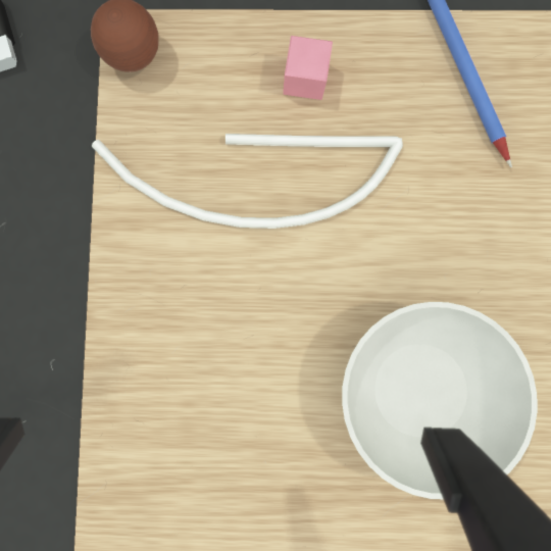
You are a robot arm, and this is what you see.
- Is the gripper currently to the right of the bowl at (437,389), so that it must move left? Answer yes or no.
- no
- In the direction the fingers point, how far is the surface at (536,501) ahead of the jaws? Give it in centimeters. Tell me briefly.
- Close to 12.6 cm.
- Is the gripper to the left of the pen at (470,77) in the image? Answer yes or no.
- yes
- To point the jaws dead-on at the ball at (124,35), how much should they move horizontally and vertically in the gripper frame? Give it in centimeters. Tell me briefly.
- It needs 7.8 cm to the left and 9.9 cm up.
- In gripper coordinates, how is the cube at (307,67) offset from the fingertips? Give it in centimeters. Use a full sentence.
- 3.5 cm to the right, 8.0 cm up and 23.5 cm forward to get there.
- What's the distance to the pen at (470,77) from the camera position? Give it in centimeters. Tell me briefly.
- It's 31.0 cm away.
